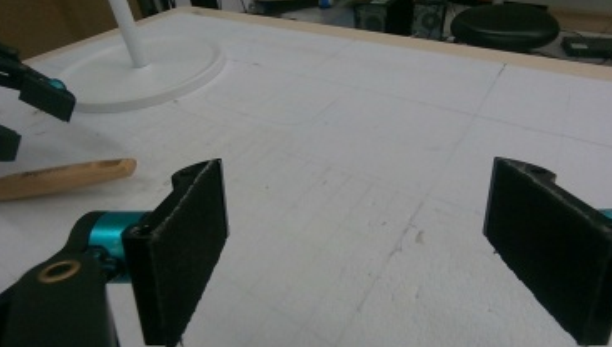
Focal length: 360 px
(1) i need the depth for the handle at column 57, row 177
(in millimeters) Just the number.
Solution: 281
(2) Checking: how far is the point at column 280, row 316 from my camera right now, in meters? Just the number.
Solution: 0.200
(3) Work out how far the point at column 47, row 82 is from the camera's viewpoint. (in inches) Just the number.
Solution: 11.3
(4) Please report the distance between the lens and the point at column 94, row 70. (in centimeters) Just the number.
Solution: 47.0
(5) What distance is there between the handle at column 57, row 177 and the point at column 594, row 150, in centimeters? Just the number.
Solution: 42.1
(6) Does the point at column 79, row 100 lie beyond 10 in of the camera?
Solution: yes
